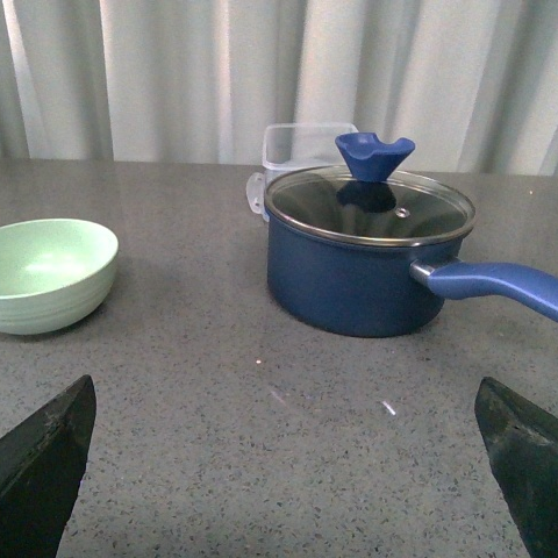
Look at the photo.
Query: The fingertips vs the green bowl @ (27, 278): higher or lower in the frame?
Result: Lower.
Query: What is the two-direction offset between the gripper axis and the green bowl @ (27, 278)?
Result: 0.202m left; 0.136m down.
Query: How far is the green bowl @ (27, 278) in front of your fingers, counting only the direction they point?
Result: 0.291m.
